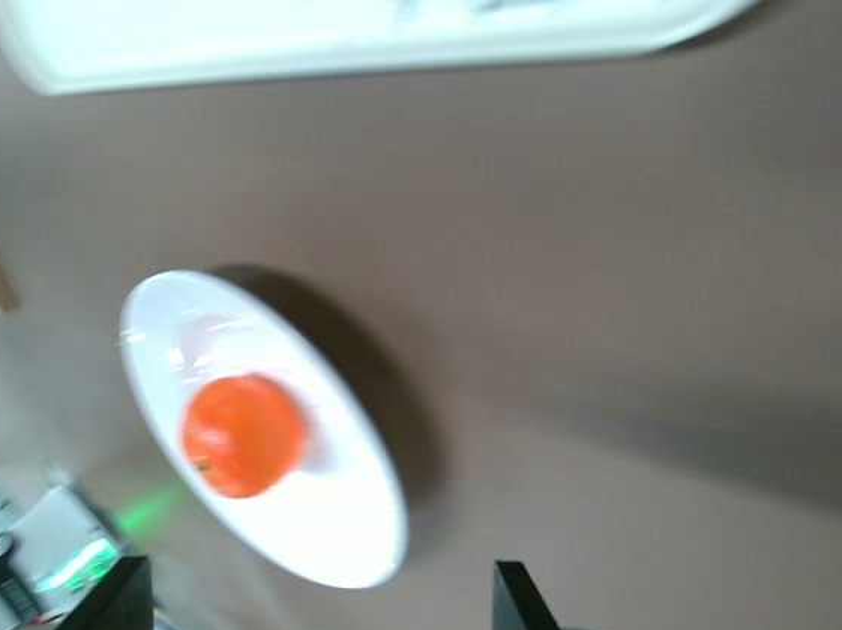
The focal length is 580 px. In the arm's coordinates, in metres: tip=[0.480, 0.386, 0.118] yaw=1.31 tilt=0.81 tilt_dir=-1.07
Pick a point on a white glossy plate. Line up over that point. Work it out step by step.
White glossy plate: pixel (333, 524)
Going straight down, the gripper lands at: (508, 370)
Error right in the picture ≈ -0.086 m
Error up in the picture ≈ -0.147 m
Picture right, in the arm's axes = (cos(yaw), sin(yaw)) = (cos(1.31), sin(1.31)) = (0.258, 0.966)
Picture up, in the arm's axes = (-sin(yaw), cos(yaw)) = (-0.966, 0.258)
Move = error right × picture right + error up × picture up = -0.086 × (0.258, 0.966) + (-0.147) × (-0.966, 0.258) = (0.120, -0.121) m
New position = tip + move = (0.480, 0.386) + (0.120, -0.121) = (0.600, 0.265) m
Length of the move = √(0.120² + (-0.121)²) = 0.170 m
Already lined up (within 0.02 m)? 0.170 ≥ 0.02, so no
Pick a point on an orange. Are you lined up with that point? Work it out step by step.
Orange: pixel (243, 426)
Going straight down, the gripper lands at: (508, 370)
Error right in the picture ≈ -0.124 m
Error up in the picture ≈ -0.067 m
Picture right, in the arm's axes = (cos(yaw), sin(yaw)) = (cos(1.31), sin(1.31)) = (0.258, 0.966)
Picture up, in the arm's axes = (-sin(yaw), cos(yaw)) = (-0.966, 0.258)
Move = error right × picture right + error up × picture up = -0.124 × (0.258, 0.966) + (-0.067) × (-0.966, 0.258) = (0.033, -0.137) m
New position = tip + move = (0.480, 0.386) + (0.033, -0.137) = (0.513, 0.249) m
Length of the move = √(0.033² + (-0.137)²) = 0.141 m
Lined up (within 0.02 m)? 0.141 ≥ 0.02, so no
